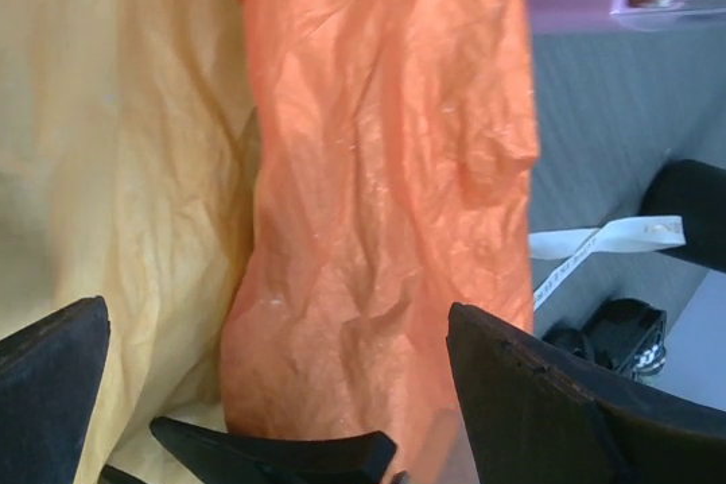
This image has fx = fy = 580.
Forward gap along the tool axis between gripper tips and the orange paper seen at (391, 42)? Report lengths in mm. Roughly 136 millimetres.
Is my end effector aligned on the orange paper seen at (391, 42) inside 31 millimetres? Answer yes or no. no
